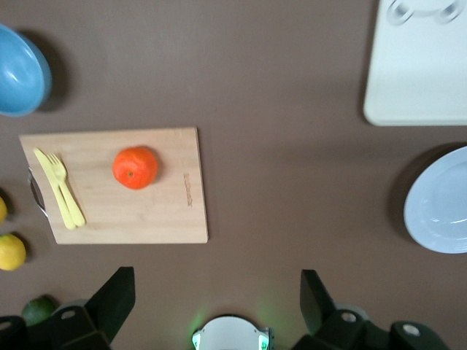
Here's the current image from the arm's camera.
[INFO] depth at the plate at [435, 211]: 20.9 in
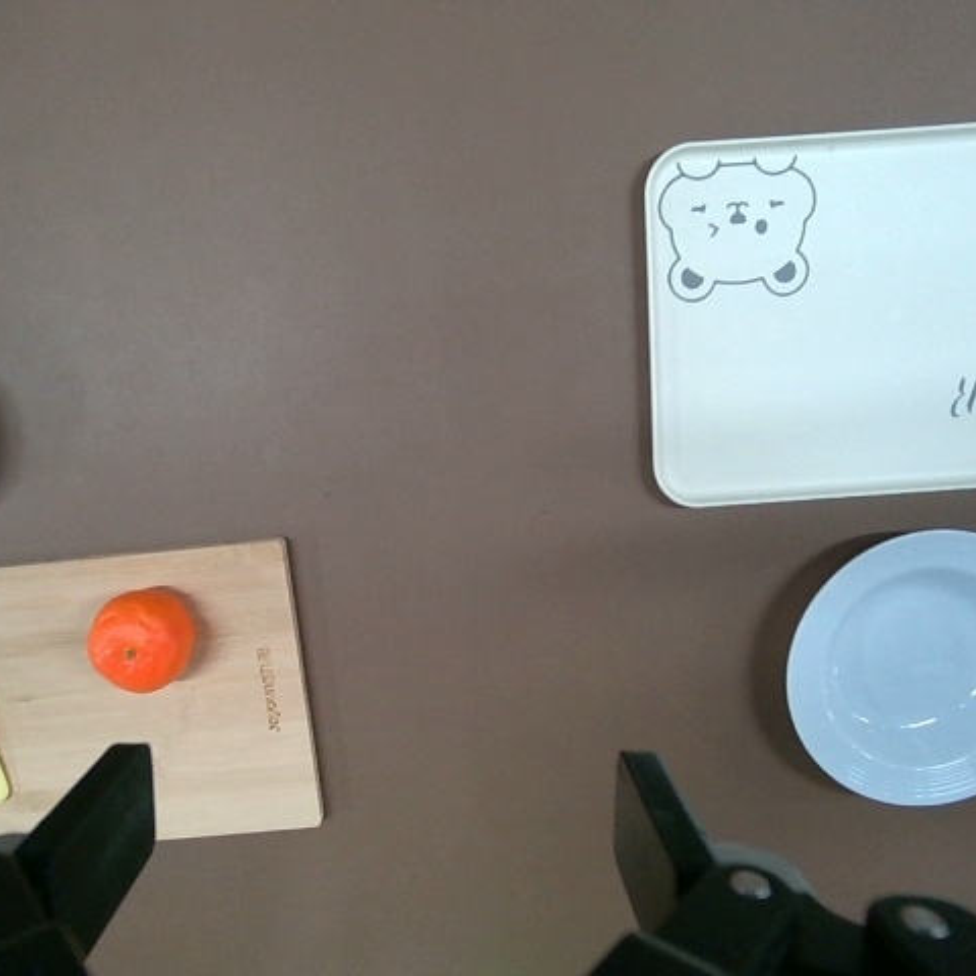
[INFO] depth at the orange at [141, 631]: 21.9 in
